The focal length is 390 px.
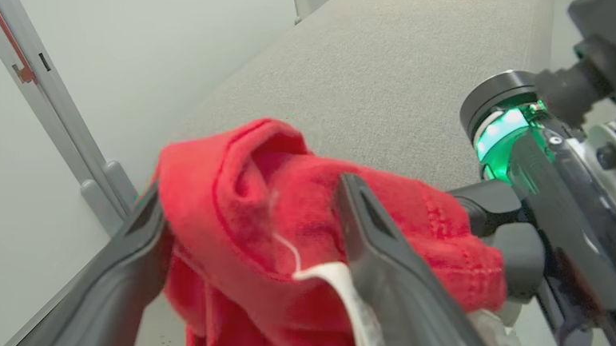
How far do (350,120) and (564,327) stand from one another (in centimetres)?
41.6

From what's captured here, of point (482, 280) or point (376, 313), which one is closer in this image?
point (376, 313)

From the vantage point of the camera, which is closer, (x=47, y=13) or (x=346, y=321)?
(x=346, y=321)

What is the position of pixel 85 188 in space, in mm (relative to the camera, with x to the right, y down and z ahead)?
(-461, 34, 762)

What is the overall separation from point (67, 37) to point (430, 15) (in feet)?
2.309

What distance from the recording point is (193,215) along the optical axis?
86 millimetres

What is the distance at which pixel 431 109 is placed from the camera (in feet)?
1.727

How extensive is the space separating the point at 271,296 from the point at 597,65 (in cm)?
10.0

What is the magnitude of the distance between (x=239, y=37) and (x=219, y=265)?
3.899 feet

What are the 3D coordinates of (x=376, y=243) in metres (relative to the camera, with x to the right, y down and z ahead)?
(0.014, 0.014, 0.083)

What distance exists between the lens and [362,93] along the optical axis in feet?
1.904

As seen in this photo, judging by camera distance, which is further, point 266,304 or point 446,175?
point 446,175

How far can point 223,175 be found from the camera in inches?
3.61

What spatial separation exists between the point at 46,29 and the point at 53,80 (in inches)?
3.72

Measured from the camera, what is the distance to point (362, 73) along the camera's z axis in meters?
0.628

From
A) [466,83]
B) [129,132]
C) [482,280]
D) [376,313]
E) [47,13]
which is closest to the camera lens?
[376,313]

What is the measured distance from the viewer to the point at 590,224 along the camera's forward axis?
13.6 centimetres

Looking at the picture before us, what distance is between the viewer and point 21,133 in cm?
64.1

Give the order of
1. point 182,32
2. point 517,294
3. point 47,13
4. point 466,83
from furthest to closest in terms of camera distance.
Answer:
point 182,32
point 47,13
point 466,83
point 517,294

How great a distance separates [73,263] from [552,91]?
2.897ft

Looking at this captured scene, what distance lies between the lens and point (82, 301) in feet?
0.218

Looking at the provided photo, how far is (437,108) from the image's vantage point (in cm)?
52.5

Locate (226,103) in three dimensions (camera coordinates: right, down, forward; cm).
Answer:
(-13.8, -11.9, 65.6)
